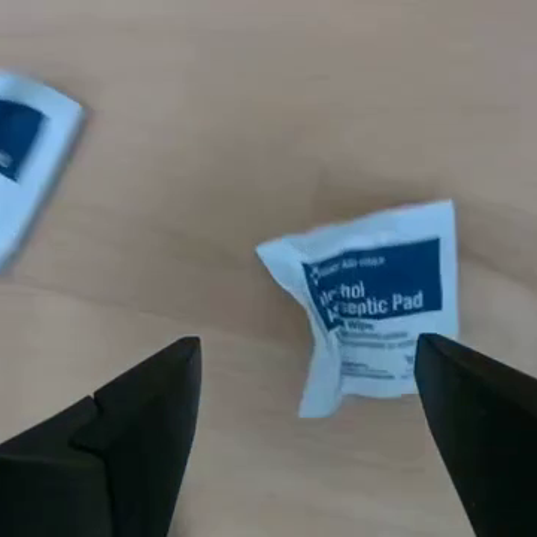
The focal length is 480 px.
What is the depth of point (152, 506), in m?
0.074
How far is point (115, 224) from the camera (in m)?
0.122
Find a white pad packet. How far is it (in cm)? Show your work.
Pixel: (378, 305)
Endpoints: (353, 219), (398, 395)
Apparent size = sqrt((398 - 353)**2 + (395 - 219)**2) = 182 px
True size ~ 4.8 cm
Depth = focal length * true size / apparent size = 480 * 4.8 / 182 = 12.7 cm
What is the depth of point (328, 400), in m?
0.129
